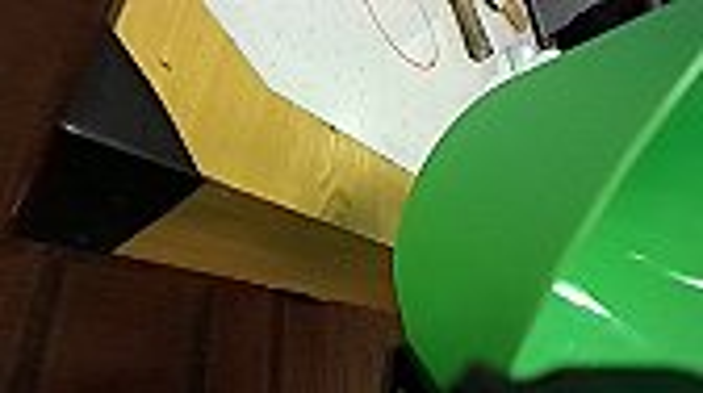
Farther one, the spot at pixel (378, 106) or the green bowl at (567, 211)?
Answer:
The spot at pixel (378, 106)
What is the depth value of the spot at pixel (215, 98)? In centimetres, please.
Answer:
16.0cm
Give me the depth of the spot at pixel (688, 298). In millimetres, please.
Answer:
157mm
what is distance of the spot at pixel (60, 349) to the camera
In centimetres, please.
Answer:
71.5cm
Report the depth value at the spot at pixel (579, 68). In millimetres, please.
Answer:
88mm
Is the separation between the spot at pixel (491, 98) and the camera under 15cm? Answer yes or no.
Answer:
Yes
